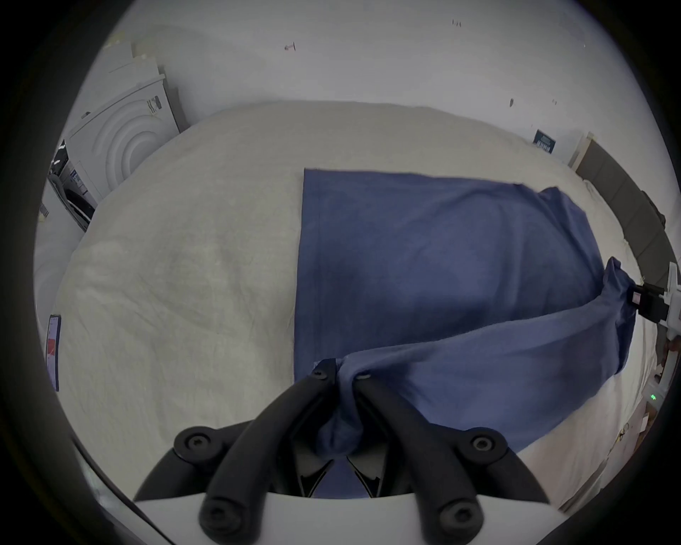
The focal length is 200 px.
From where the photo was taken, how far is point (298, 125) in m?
0.374

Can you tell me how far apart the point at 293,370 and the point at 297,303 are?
0.052 metres

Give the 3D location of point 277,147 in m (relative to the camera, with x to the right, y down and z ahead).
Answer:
(-0.114, -0.226, 0.304)

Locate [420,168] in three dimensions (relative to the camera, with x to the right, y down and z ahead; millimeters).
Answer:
(122, -161, 268)

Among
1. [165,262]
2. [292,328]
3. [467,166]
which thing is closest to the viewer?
[292,328]

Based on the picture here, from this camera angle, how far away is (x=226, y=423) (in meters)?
0.106

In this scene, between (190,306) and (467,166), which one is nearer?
(190,306)

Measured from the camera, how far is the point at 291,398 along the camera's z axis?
2.72 inches

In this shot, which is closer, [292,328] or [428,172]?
[292,328]

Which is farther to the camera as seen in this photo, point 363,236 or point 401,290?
point 363,236

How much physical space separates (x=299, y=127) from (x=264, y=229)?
1.063ft

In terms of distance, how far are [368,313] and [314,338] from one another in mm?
45

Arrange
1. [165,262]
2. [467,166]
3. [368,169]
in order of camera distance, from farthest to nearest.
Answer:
[467,166] → [368,169] → [165,262]

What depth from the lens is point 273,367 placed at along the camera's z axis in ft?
0.429

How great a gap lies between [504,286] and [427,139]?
353 mm

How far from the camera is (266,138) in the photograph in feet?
1.091

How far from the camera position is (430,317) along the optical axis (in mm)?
149

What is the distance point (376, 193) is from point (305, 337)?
177mm

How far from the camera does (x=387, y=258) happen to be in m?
0.178

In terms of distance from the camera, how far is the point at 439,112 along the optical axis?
557mm

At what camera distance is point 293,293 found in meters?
0.161

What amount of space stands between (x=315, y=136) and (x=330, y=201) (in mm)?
221

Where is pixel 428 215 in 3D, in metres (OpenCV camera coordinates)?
(0.098, -0.064, 0.206)
